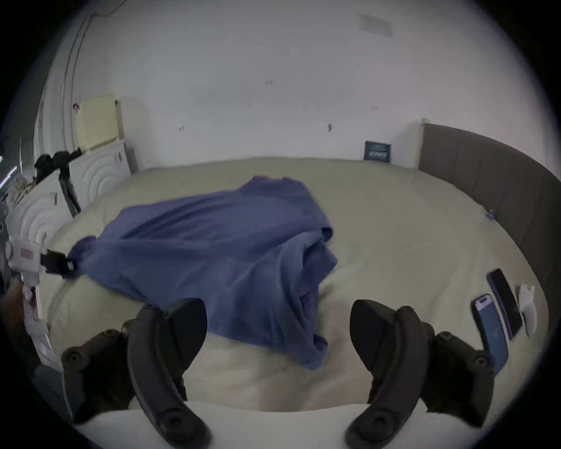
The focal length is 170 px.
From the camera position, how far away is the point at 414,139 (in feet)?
2.43

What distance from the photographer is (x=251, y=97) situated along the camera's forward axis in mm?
768

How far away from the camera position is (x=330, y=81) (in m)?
0.67

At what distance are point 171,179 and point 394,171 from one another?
106.0 centimetres

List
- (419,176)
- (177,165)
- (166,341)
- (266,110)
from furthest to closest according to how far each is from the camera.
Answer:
1. (177,165)
2. (266,110)
3. (419,176)
4. (166,341)

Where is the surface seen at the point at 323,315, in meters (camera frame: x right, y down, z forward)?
(0.049, 0.102, 0.166)

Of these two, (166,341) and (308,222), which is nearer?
(166,341)

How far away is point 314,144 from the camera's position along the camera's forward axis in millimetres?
888

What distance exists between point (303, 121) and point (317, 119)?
0.08m

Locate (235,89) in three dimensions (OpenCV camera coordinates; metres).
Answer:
(-0.263, -0.796, 0.739)

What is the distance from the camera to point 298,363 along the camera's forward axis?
132 millimetres

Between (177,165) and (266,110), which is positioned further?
(177,165)

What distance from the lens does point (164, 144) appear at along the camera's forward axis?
964 mm

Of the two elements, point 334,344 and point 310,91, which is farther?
point 310,91

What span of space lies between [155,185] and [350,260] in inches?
32.51

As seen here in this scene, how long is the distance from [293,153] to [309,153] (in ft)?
0.31

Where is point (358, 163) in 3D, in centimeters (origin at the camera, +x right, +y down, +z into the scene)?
(40.6, -31.6, 76.5)

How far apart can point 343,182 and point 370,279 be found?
0.38 meters

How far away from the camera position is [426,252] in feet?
0.72

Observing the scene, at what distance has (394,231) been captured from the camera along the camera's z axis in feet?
0.90

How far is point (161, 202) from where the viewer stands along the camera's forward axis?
0.40m

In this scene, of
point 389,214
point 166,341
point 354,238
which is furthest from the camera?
point 389,214

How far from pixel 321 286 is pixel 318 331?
60 mm
